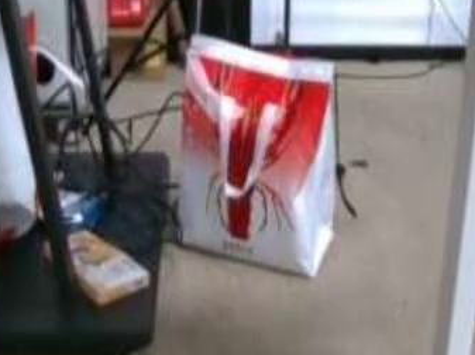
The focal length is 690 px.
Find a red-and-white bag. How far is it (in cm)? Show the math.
Pixel: (260, 152)
Edges: (182, 154), (334, 159)
Apparent size = sqrt((334 - 182)^2 + (159 - 154)^2) = 152 px
True size: about 29.4 cm
Distance = focal length * true size / apparent size = 690 * 29.4 / 152 = 133.5 cm
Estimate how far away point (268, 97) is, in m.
1.266
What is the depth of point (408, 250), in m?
1.428
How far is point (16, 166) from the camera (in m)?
1.118
